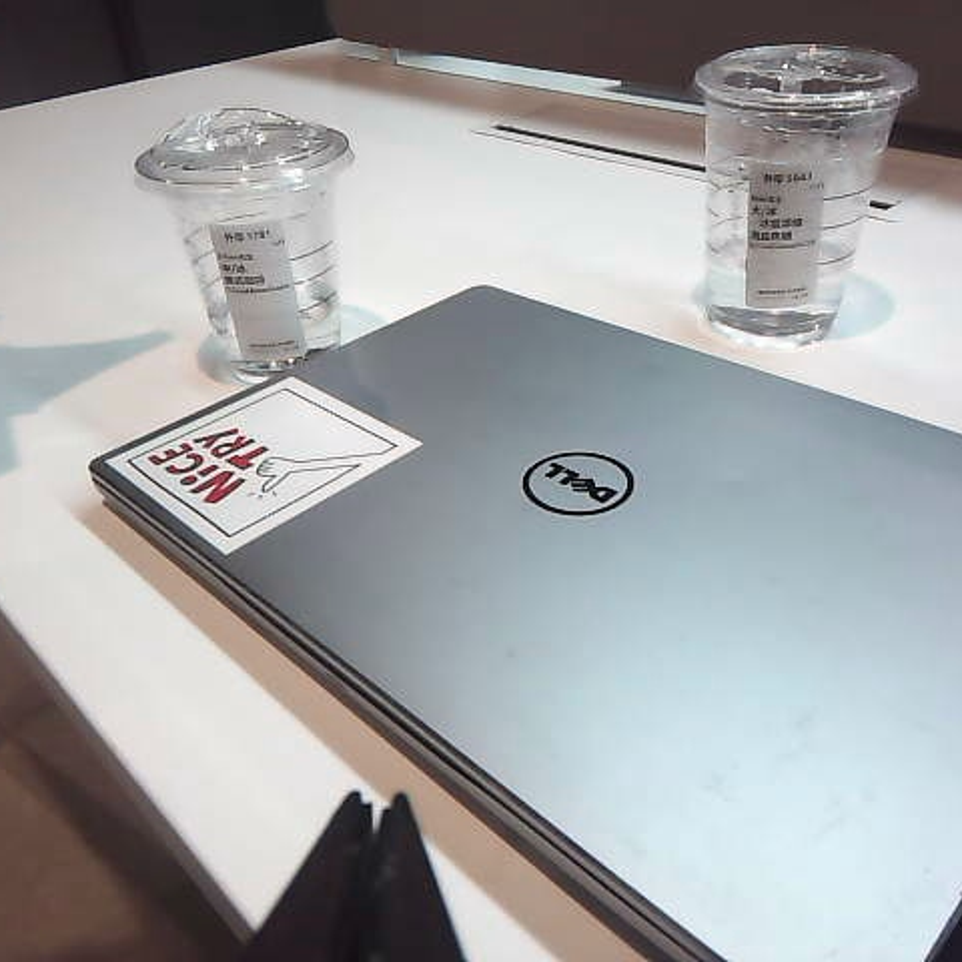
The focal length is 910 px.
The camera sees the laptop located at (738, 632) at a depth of 26.3 cm.
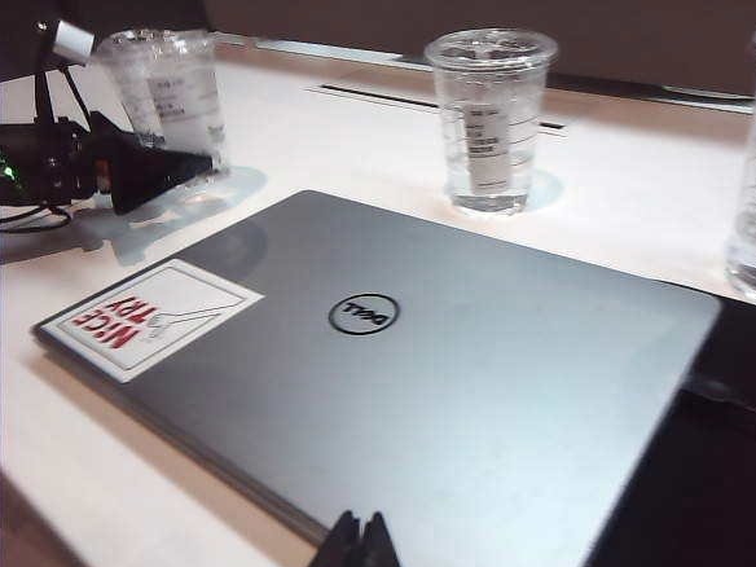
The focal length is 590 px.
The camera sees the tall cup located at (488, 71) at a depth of 39.7 cm.
